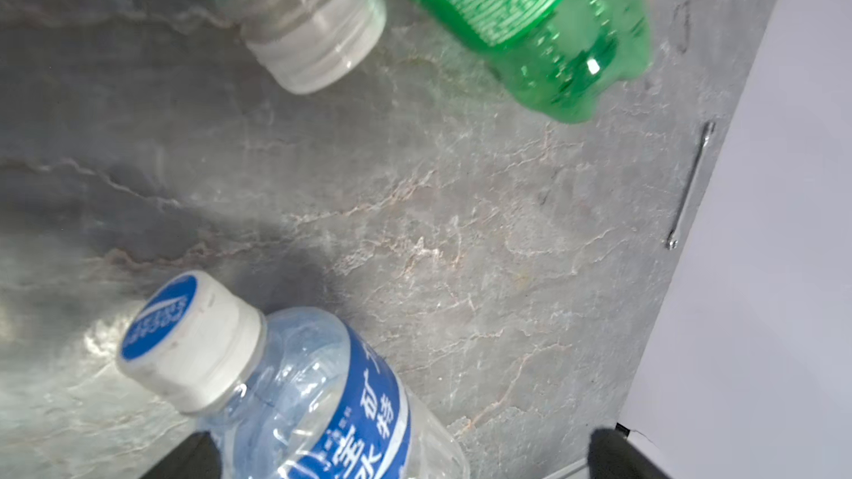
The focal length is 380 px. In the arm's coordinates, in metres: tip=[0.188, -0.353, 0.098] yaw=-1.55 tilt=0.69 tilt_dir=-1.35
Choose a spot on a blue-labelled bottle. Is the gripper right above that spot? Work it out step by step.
Blue-labelled bottle: at (344, 467)
Where the gripper would land: (345, 402)
Offset right in the picture ≈ -0.004 m
Offset up in the picture ≈ -0.017 m
Picture right, in the arm's axes = (cos(yaw), sin(yaw)) = (cos(-1.55), sin(-1.55)) = (0.021, -1.000)
Picture up, in the arm's axes = (-sin(yaw), cos(yaw)) = (1.000, 0.021)
Move = offset right * picture right + offset up * picture up = -0.004 * (0.021, -1.000) + (-0.017) * (1.000, 0.021) = (-0.017, 0.004) m
Target = tip + move = (0.188, -0.353) + (-0.017, 0.004) = (0.171, -0.349) m
Length of the move = sqrt((-0.017)^2 + 0.004^2) = 0.017 m
Lined up (within 0.02 m)? 0.017 < 0.02, so yes
